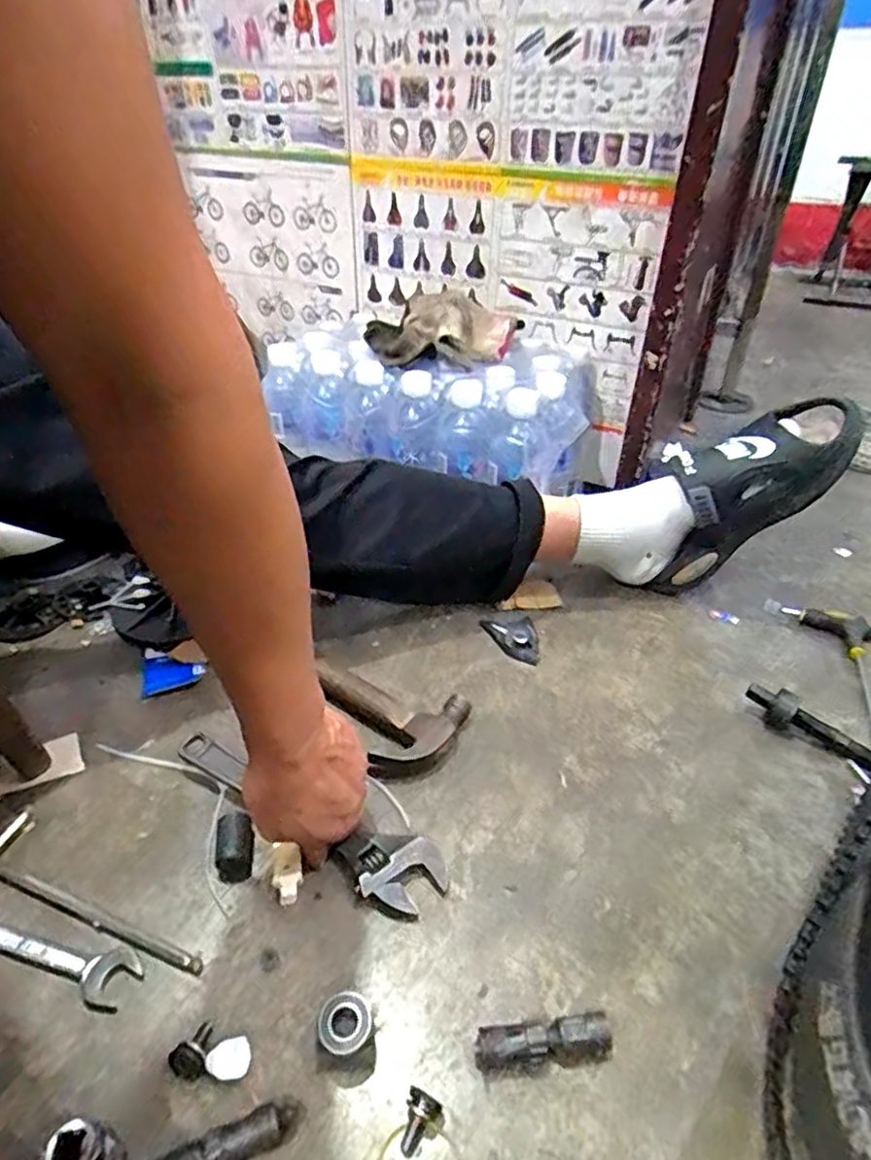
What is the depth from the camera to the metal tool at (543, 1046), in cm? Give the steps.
Opposite edges: (473, 1055), (612, 1034)
True size parallel to the image plane ≈ 8.4 cm
Size in the image = sqrt((612 - 473)^2 + (1055 - 1034)^2) = 141 px
Focal length ≈ 650 px
Distance from the camera = focal length * true size / size in the image = 650 * 8.4 / 141 = 38.7 cm
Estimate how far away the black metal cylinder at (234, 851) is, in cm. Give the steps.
Opposite edges: (236, 809), (232, 884)
True size parallel to the image plane ≈ 5.6 cm
Size in the image = sqrt((236 - 232)^2 + (884 - 809)^2) = 75 px
Distance from the camera = focal length * true size / size in the image = 650 * 5.6 / 75 = 48.5 cm
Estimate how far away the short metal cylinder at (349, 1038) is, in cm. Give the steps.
Opposite edges: (345, 991), (346, 1086)
True size parallel to the image plane ≈ 5.6 cm
Size in the image = sqrt((346 - 345)^2 + (1086 - 991)^2) = 95 px
Distance from the camera = focal length * true size / size in the image = 650 * 5.6 / 95 = 38.3 cm
